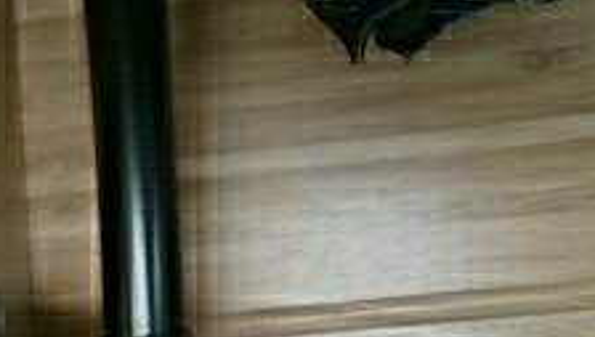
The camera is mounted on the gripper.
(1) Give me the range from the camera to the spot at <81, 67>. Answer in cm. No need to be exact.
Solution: 27 cm
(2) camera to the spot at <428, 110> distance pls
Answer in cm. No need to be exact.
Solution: 27 cm
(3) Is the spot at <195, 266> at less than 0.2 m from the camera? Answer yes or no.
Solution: no
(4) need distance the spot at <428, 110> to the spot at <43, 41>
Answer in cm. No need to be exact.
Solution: 13 cm
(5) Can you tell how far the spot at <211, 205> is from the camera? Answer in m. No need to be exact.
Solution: 0.27 m
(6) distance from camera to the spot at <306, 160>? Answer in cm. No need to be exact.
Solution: 27 cm
